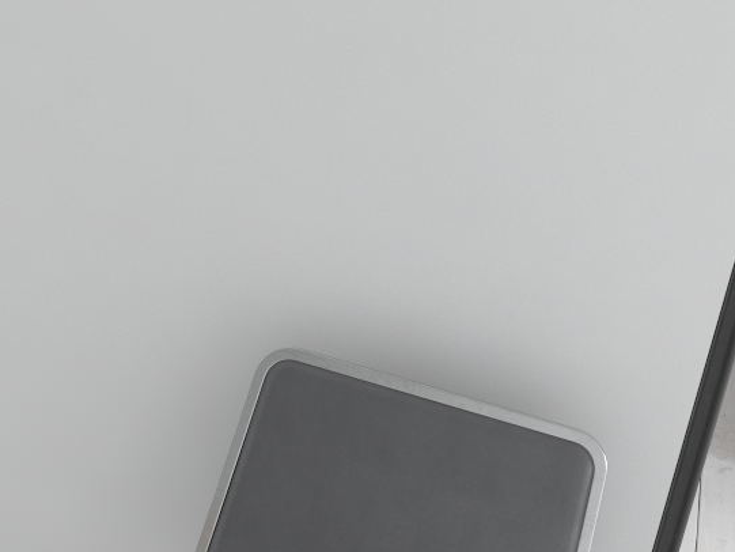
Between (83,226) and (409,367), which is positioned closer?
(409,367)

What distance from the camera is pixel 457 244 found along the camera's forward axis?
144cm

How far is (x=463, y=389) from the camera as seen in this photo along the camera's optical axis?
1.47m

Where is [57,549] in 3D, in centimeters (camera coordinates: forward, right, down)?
(167, -42, 37)

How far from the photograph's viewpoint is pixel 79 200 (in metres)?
1.58

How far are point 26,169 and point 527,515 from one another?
0.78 metres

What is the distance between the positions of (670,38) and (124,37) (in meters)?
0.67

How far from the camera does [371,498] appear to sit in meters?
1.37

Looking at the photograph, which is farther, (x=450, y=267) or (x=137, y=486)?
(x=137, y=486)

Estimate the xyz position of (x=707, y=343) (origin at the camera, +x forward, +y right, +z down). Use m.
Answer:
(1.37, 0.39, 0.08)

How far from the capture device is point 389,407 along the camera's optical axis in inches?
53.9

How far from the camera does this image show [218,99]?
4.92 feet

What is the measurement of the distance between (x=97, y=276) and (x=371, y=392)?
0.43m

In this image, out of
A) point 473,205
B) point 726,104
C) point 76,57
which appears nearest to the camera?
point 726,104

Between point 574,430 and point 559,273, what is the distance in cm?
19

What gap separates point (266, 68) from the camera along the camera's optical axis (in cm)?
148

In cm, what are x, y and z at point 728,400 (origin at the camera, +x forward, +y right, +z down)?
(463, 141, 49)

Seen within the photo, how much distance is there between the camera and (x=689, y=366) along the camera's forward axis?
1.38 metres

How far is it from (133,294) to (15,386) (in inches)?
8.8

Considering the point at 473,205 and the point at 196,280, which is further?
the point at 196,280

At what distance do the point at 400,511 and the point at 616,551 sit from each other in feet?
0.94

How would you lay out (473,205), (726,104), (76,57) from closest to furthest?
(726,104) → (473,205) → (76,57)

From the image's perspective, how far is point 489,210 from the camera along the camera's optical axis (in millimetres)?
1423
